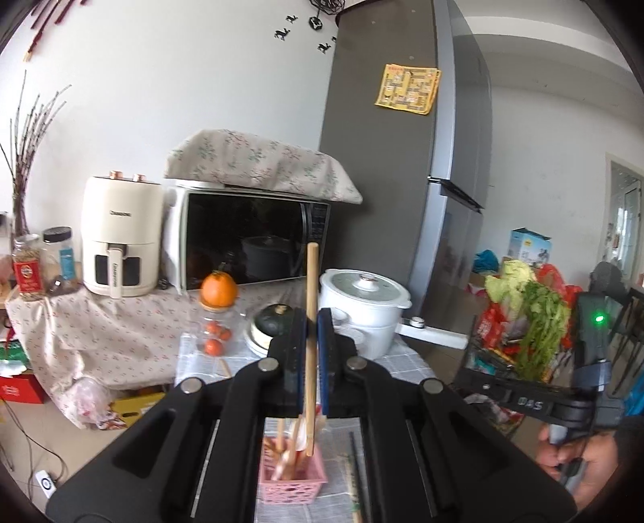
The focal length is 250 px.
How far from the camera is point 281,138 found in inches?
37.32

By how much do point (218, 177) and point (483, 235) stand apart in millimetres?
2907

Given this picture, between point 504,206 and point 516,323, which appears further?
point 504,206

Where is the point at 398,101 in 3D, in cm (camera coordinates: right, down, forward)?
(31.5, -54.8, 73.0)

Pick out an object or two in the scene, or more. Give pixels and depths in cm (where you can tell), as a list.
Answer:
- pink slotted basket (294, 484)
- checked desk cloth (402, 362): 59.3 cm
- pale wooden chopstick (310, 322)
- dark chopstick (357, 470)

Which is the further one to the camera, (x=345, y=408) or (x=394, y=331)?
(x=394, y=331)

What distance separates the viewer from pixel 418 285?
2.456 ft

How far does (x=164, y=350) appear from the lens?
56.7 cm

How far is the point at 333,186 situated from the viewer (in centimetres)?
73.1

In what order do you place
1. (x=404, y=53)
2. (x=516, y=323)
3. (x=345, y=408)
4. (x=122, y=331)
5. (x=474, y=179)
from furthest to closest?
1. (x=474, y=179)
2. (x=404, y=53)
3. (x=122, y=331)
4. (x=516, y=323)
5. (x=345, y=408)

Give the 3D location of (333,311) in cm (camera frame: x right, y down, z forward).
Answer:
(4.9, 12.9, 54.5)

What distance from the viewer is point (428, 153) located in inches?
27.15

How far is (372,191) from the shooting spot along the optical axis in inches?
34.13

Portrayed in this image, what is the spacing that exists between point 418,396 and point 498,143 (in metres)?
3.295

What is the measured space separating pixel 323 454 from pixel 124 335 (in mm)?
547

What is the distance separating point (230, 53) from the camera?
2.225 feet

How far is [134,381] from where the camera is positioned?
461 mm

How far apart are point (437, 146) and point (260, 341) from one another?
2.488ft
